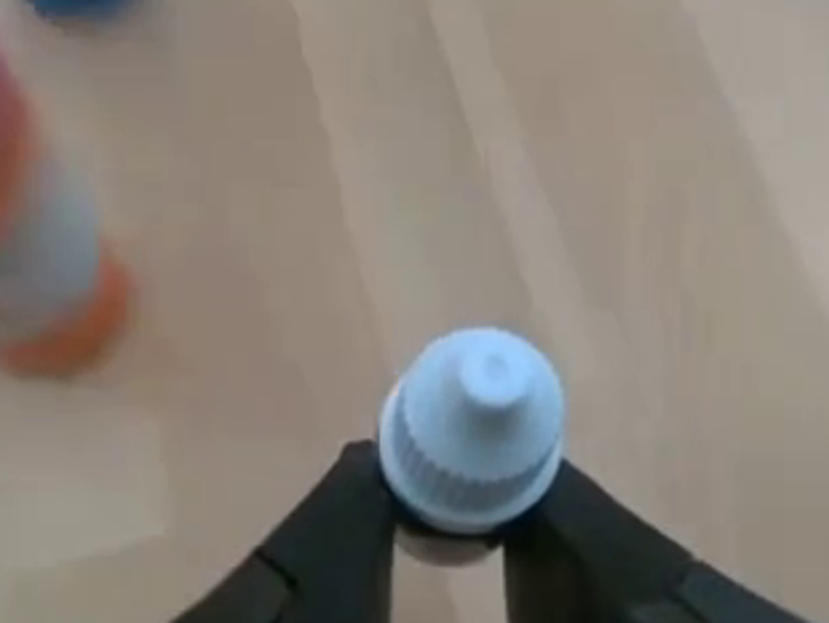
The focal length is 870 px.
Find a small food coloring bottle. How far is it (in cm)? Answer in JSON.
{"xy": [474, 429], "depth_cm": 7.5}
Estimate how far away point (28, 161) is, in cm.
13.0
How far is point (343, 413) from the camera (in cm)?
17.3
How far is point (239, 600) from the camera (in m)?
0.069
